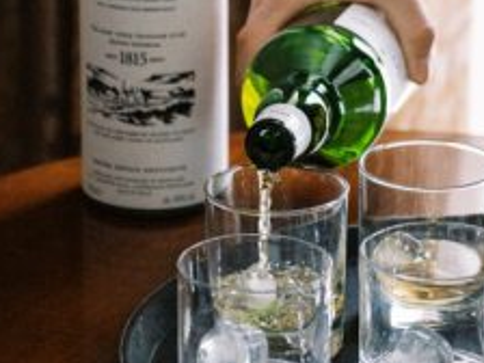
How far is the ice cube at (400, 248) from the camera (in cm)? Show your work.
Edges: (370, 258), (424, 258)
True span ≈ 3.0 cm
Span in pixels = 424 − 370 = 54 px
Focal length ≈ 2070 px
Distance = focal length × true span / span in pixels = 2070 × 3.0 / 54 = 115.0 cm
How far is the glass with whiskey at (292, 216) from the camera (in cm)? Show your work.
Edges: (333, 173), (333, 356)
True span ≈ 10.5 cm
Span in pixels = 356 − 173 = 183 px
Distance = focal length × true span / span in pixels = 2070 × 10.5 / 183 = 118.8 cm
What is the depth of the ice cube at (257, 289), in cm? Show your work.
Edges: (257, 263), (257, 310)
True span ≈ 2.5 cm
Span in pixels = 310 − 263 = 47 px
Distance = focal length × true span / span in pixels = 2070 × 2.5 / 47 = 110.1 cm
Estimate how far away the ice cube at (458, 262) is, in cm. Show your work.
Edges: (428, 260), (481, 260)
True span ≈ 3.0 cm
Span in pixels = 481 − 428 = 53 px
Distance = focal length × true span / span in pixels = 2070 × 3.0 / 53 = 117.2 cm
